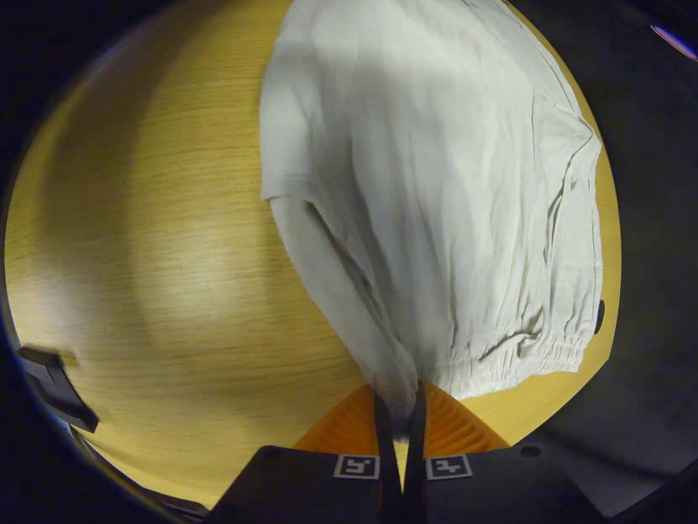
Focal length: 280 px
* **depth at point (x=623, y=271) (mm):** 290
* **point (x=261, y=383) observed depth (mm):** 114
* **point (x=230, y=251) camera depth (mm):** 109
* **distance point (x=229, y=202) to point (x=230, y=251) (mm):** 24
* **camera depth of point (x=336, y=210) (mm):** 118
